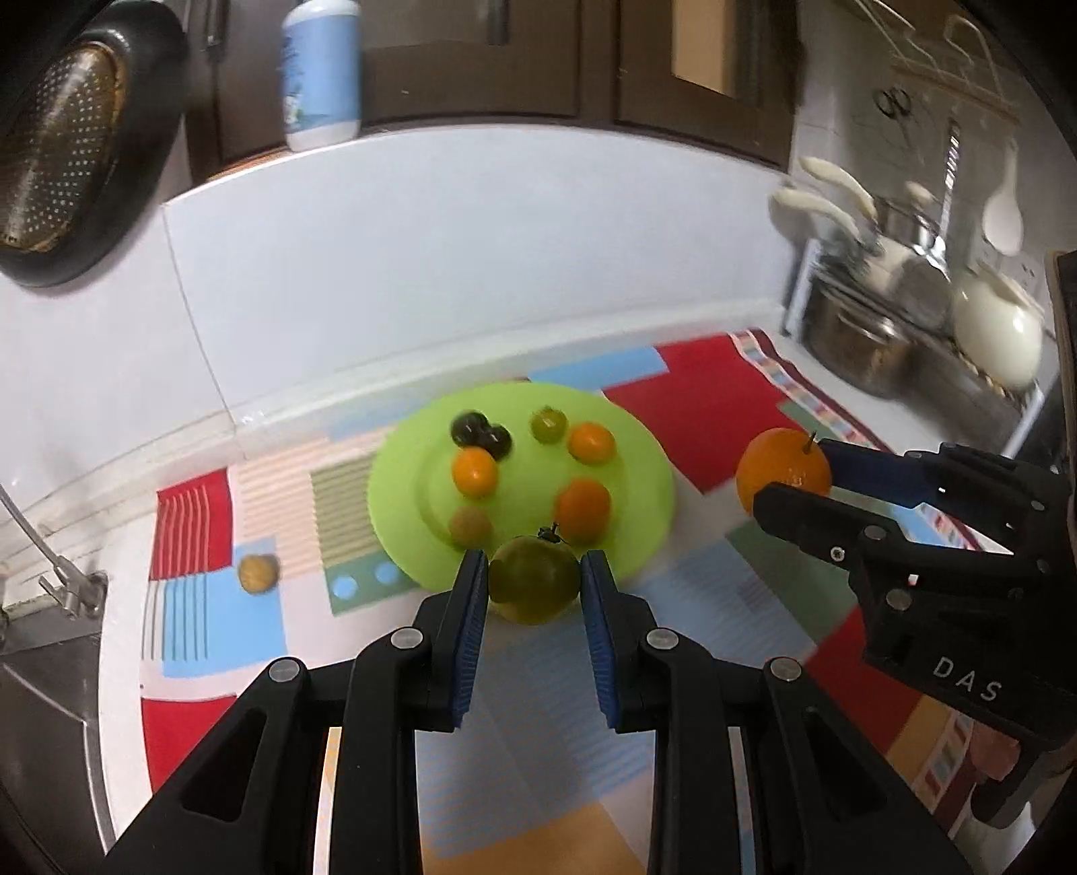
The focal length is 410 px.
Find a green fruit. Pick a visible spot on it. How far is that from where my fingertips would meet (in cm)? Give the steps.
Where the fingertips would meet: at (532, 564), depth ~ 13.1 cm
Green fruit: at (532, 580), depth ~ 10.9 cm
Ahead = object depth - fingertip depth = 10.9 - 13.1 = -2.2 cm
Right of the fingertips ~ 0.0 cm
Down from the fingertips ~ -0.1 cm
Distance = sqrt(ahead**2 + right**2 + down**2) = sqrt((-2.2)**2 + 0.0**2 + (-0.1)**2) = 2.2 cm
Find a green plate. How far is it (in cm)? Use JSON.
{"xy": [645, 464], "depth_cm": 30.3}
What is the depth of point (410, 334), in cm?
32.8
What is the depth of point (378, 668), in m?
0.065
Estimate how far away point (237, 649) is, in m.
0.193
